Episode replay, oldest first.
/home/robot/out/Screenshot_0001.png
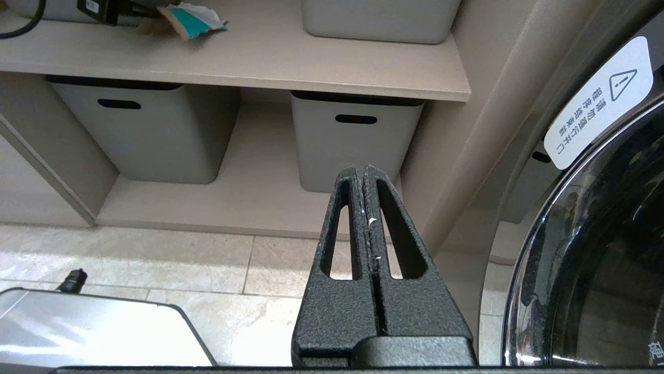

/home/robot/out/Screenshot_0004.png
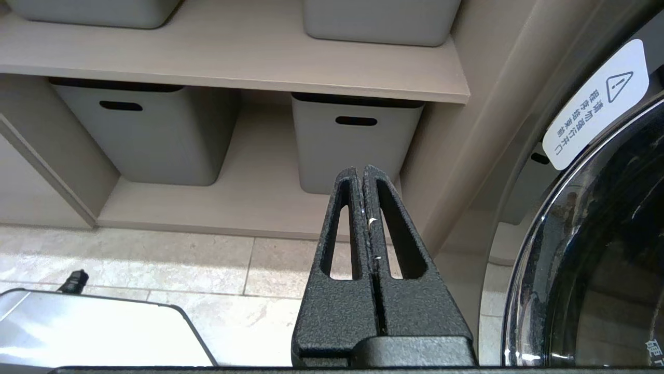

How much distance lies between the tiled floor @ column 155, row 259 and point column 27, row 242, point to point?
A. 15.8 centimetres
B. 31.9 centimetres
B.
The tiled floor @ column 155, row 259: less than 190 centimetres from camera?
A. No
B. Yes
B.
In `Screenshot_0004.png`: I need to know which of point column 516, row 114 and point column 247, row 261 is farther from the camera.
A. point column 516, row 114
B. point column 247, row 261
B.
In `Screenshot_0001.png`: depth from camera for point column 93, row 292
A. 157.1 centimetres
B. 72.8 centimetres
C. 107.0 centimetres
B.
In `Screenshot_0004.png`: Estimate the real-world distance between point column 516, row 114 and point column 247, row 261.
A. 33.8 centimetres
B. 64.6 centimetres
B.
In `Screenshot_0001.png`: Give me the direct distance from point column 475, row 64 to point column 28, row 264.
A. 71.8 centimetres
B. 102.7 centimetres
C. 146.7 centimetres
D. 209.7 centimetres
B.
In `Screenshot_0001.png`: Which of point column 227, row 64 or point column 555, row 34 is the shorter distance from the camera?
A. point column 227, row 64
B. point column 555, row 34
B.
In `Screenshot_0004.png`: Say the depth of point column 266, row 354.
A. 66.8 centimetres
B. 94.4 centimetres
A.
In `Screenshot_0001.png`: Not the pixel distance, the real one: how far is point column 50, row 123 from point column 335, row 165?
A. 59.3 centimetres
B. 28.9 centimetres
A.
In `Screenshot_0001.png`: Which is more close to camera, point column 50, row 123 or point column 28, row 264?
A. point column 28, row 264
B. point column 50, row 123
B.
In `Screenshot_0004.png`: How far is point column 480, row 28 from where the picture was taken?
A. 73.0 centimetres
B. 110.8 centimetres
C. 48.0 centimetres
C.
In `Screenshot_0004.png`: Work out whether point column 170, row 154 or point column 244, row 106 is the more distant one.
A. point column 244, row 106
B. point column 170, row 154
A.
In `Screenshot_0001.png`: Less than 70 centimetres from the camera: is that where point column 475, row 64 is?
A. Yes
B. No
A.
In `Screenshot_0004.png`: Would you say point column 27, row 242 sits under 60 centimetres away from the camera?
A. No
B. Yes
A.
